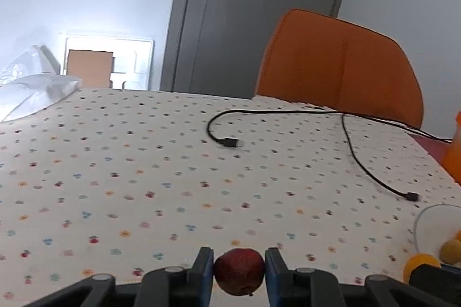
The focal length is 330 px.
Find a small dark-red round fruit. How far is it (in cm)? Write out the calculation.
Pixel: (239, 270)
Opposite edges: (239, 248), (239, 296)
Span in the image = 296 − 248 = 48 px
Physical span ≈ 2.2 cm
Depth = focal length × physical span / span in the image = 330 × 2.2 / 48 = 15.1 cm
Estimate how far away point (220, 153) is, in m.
0.379
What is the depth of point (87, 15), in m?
1.373
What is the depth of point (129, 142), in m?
0.357
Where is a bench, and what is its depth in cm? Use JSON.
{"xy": [112, 191], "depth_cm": 28.3}
